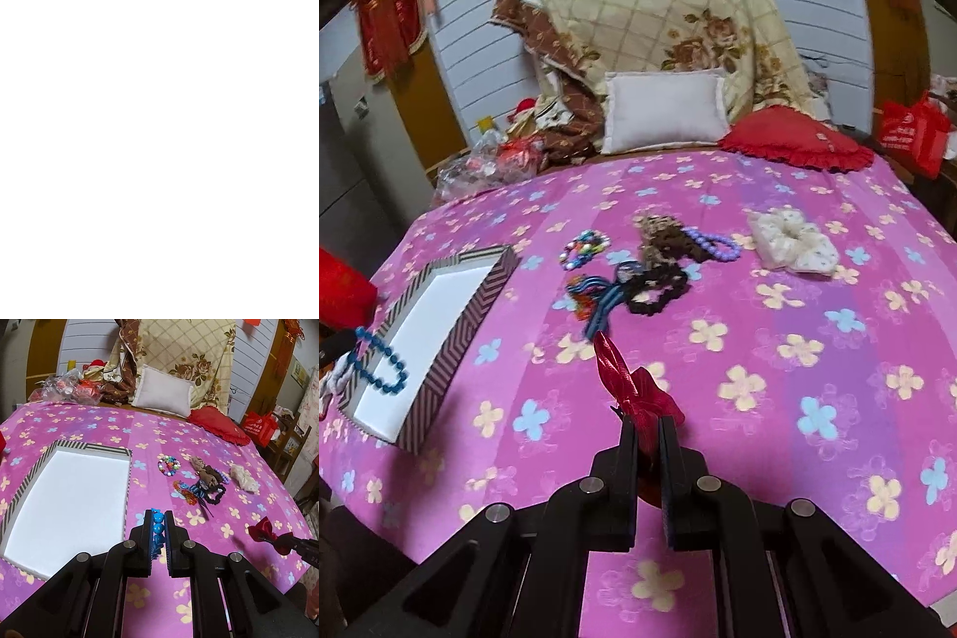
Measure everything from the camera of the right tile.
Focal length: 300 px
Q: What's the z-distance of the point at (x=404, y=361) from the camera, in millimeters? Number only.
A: 358
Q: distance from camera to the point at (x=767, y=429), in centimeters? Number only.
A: 21
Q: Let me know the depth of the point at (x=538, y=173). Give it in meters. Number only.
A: 0.93
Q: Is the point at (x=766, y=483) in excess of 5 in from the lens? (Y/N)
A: Y
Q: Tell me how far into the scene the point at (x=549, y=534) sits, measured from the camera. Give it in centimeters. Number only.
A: 5
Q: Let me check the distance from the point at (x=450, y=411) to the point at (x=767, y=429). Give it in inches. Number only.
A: 13
